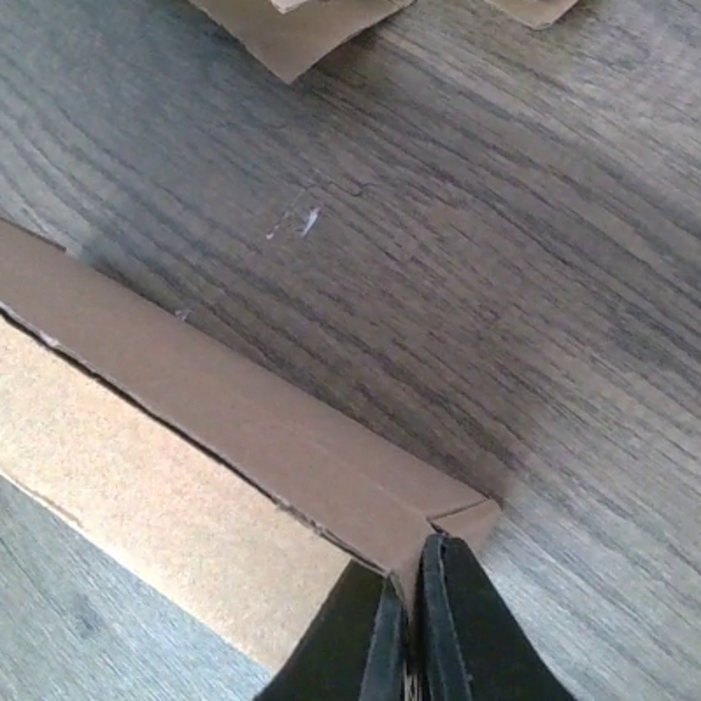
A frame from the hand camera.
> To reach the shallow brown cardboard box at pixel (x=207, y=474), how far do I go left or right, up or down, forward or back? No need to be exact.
Left 3 cm / up 1 cm / forward 2 cm
